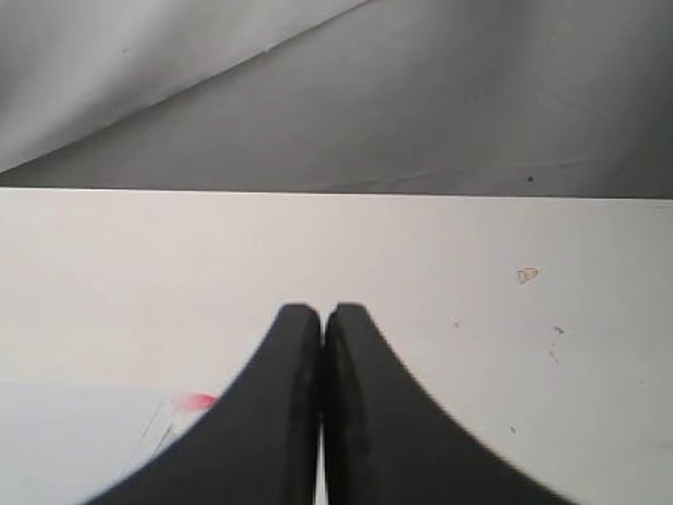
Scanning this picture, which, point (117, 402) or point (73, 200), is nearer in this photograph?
point (117, 402)

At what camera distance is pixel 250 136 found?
3.203ft

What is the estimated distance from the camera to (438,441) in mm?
79

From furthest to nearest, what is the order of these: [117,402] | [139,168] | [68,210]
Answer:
[139,168]
[68,210]
[117,402]

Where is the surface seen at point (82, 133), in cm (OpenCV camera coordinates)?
(-34.2, -16.1, 100.5)

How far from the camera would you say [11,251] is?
2.080 ft

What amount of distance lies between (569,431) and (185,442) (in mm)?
373

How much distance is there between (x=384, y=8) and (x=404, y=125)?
14.8 centimetres

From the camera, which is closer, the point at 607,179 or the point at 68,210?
the point at 68,210

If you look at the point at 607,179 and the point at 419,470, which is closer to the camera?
the point at 419,470

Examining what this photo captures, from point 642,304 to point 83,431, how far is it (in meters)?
0.358

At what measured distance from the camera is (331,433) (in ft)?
0.336

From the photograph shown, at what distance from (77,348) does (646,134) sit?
68.8cm

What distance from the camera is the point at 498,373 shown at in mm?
461

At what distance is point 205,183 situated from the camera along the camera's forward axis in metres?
1.025

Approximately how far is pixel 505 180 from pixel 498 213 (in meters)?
0.332

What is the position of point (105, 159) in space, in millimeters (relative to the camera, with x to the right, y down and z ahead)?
(-318, -128, 1030)

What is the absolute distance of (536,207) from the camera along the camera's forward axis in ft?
2.105

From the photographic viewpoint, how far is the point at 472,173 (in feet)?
3.135

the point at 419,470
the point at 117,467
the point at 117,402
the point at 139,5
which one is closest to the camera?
the point at 419,470

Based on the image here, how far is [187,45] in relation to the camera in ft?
3.005

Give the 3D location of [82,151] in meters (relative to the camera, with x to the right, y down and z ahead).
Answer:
(-0.350, -0.139, 1.030)

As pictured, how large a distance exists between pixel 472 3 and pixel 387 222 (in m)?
0.348
